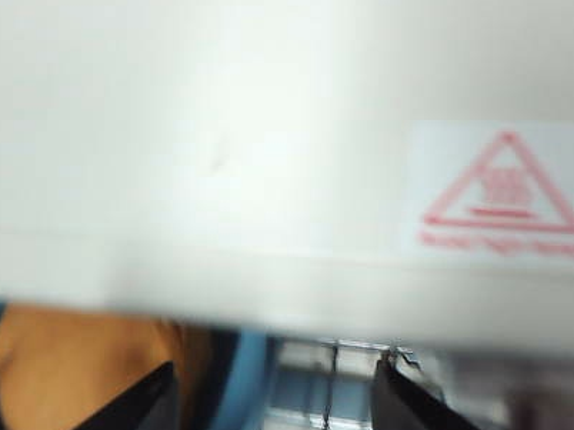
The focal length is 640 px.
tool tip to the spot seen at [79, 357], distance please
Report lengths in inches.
Approximately 2.7 inches

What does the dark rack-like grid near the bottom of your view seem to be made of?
It seems to be made of thin metal wire.

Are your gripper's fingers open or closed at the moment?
They are open, with a gap between the two dark tips.

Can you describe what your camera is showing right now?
A blurry white panel with a red triangular warning label fills most of the view, and below it are an orange-brown shape, something blue, a wire rack and the dark tips of my gripper.

